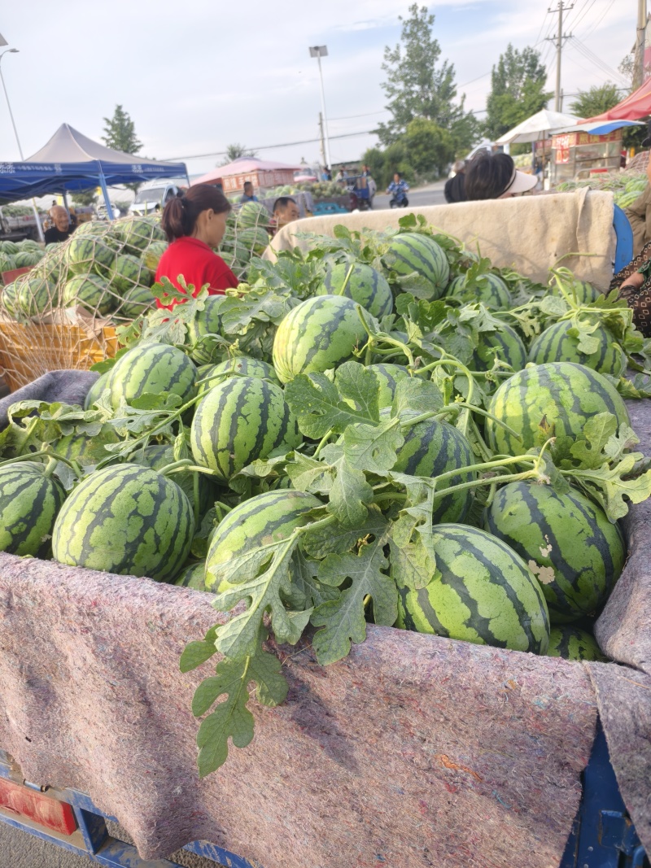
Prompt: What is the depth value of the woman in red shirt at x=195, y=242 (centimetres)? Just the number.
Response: 418.4

